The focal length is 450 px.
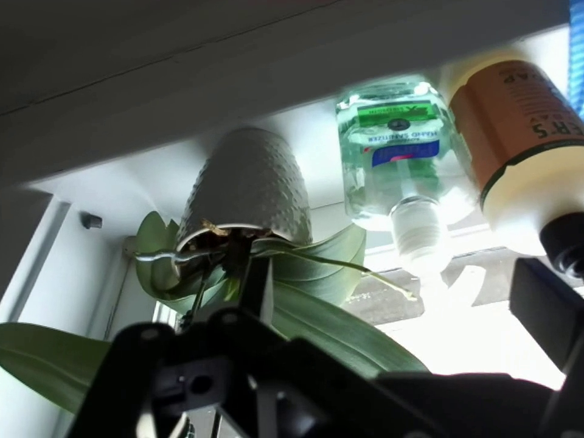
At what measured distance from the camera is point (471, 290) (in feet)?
1.19

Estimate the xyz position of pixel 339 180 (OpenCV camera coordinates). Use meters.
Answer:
(0.039, -0.031, 0.361)

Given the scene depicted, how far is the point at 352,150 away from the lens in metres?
0.25

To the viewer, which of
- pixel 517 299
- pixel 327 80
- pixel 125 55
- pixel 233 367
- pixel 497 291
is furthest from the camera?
pixel 125 55

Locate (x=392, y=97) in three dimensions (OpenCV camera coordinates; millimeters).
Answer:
(63, -76, 277)

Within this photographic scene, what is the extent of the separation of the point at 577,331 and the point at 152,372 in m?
0.11

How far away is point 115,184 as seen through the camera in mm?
359

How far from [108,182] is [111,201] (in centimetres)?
2.1

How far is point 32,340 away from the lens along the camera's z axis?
0.18 meters

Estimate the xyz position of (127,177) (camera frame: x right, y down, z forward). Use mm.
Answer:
(-128, -33, 353)

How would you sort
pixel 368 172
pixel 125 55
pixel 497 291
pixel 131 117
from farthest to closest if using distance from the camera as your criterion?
pixel 125 55
pixel 131 117
pixel 497 291
pixel 368 172

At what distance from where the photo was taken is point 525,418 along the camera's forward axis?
0.269 feet

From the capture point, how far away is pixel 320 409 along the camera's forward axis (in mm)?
78

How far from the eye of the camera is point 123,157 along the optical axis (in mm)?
340

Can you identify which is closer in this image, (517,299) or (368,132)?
(517,299)

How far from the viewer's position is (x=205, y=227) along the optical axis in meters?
0.24

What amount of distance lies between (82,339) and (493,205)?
20.0cm

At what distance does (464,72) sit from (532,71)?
41 mm

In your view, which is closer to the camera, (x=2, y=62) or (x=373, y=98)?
(x=373, y=98)

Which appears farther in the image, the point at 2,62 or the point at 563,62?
the point at 2,62

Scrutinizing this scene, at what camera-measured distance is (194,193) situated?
281mm

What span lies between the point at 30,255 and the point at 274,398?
0.993ft
